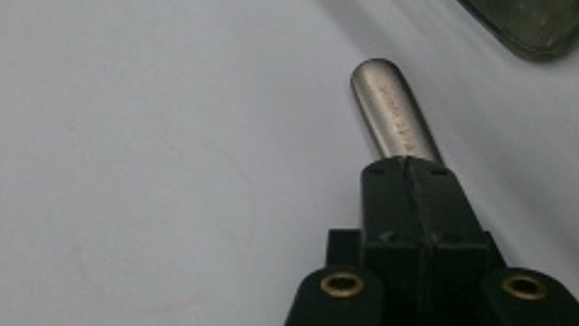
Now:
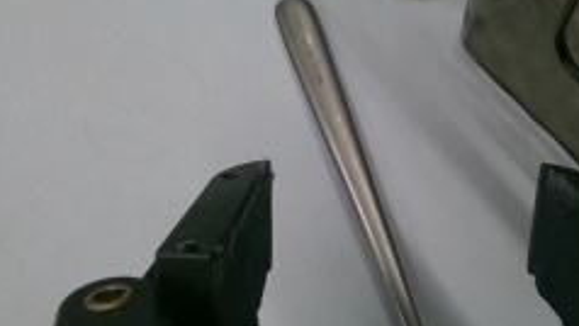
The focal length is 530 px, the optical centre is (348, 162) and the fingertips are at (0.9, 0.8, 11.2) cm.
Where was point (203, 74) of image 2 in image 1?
[250, 169]
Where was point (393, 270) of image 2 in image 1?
out of view
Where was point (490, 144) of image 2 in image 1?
out of view
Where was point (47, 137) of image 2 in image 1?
[16, 265]
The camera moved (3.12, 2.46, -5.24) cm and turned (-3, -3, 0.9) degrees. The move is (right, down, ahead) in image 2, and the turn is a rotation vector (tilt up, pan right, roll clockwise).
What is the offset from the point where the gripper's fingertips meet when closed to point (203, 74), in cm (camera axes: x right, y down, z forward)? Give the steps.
Match in image 1: (250, 169)
Lens distortion: small
With the camera's turn undone = (250, 169) rotated by (3, 3, -0.9) degrees = (278, 143)
Parallax in x = 278 − 203 = 75 px
Pixels from centre = 278 − 348 = -70 px
Depth = (focal length × move right − pixels from centre × move ahead) / parallax = (530 × 3.12 − (-70) × (-5.24)) / 75 = (1653.6 − 366.8) / 75 = 1286.8 / 75 = 17.2 cm
Right of the camera = (x − centre x) × depth / focal length = (203 − 348) × 17.2 / 530 = -4.7 cm
Down from the camera = (y − centre y) × depth / focal length = (74 − 162) × 17.2 / 530 = -2.9 cm
From the fingertips = (right, down, depth) − fingertips = (-4.7, -2.9, 17.2) − (0.9, 0.8, 11.2) = (-5.6, -3.7, 6.0) cm
Between the fingers? no
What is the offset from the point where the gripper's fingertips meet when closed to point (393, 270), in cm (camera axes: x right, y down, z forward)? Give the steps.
Match in image 1: out of view, so can't triangulate
Estimated depth ≈ 14.4 cm
Right of the camera = (x − centre x) × depth / focal length = (393 − 348) × 14.4 / 530 = 1.2 cm
Down from the camera = (y − centre y) × depth / focal length = (270 − 162) × 14.4 / 530 = 2.9 cm
From the fingertips = (right, down, depth) − fingertips = (1.2, 2.9, 14.4) − (0.9, 0.8, 11.2) = (0.3, 2.1, 3.2) cm
Between the fingers? no
